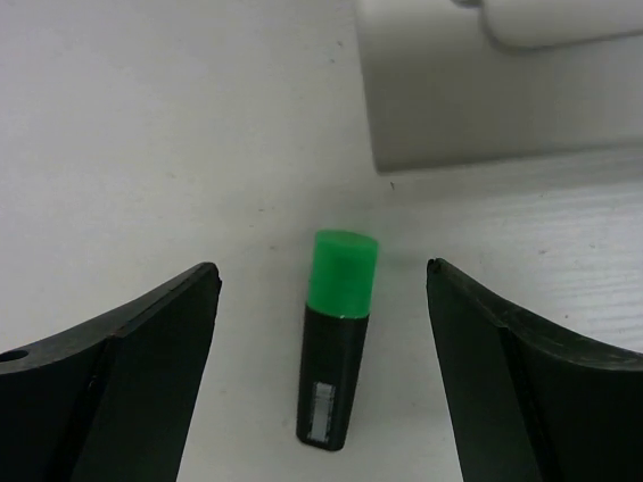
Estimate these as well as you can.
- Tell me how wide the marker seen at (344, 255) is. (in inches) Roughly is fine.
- 1 inch, roughly.
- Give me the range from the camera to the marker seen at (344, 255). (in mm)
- I'd estimate 180 millimetres.
